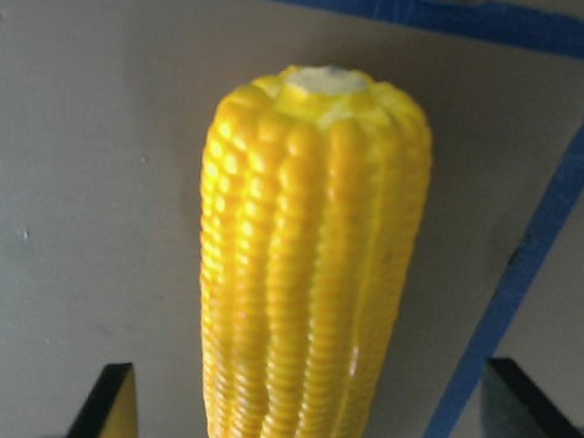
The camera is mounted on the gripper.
Give the straight-line distance between the corn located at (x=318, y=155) and the tool tip. Tell me briefly.
Answer:
Roughly 8.0 centimeters.
